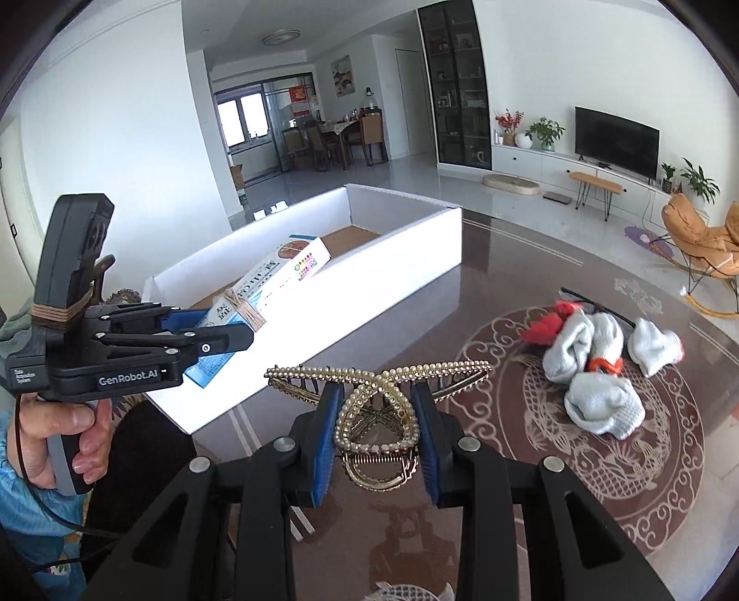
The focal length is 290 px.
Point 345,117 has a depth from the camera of 152.2 inches.
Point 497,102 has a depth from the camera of 86.0 inches.
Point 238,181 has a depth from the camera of 133.6 inches.
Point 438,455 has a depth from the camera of 2.9 inches.
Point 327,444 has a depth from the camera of 3.3 inches.
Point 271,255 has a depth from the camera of 8.6 inches.
